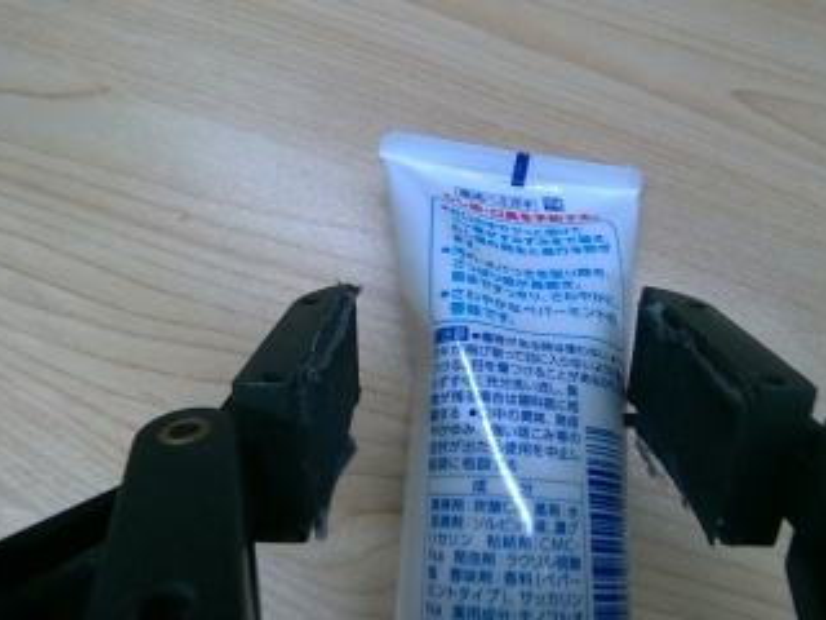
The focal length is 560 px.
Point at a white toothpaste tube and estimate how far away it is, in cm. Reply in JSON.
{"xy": [514, 220], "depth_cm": 11.6}
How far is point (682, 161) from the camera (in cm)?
14.4
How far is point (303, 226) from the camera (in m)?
0.135
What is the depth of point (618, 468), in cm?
9.6
